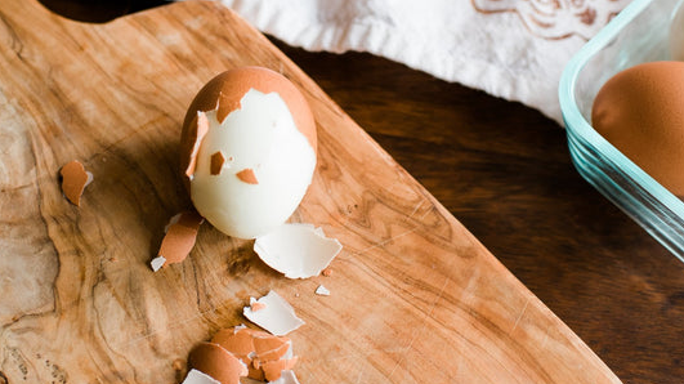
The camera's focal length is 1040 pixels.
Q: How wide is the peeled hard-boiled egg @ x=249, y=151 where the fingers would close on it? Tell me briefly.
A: roughly 4.4 centimeters
